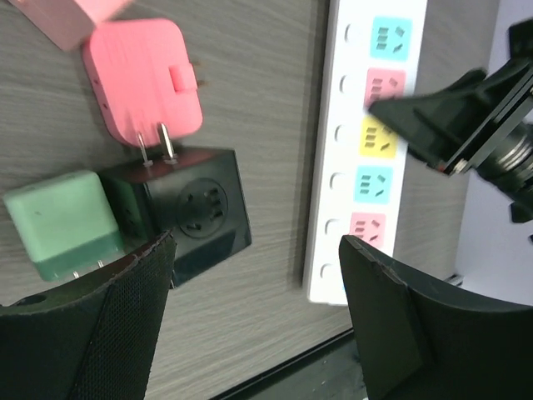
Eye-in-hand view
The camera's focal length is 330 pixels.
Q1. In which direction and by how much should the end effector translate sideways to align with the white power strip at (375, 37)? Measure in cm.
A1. Right 9.8 cm.

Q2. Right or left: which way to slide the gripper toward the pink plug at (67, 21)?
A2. Left.

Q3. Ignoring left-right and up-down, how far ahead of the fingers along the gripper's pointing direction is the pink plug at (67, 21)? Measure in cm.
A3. 8.2 cm.

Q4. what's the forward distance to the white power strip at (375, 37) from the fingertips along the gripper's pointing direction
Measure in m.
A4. 0.205 m.

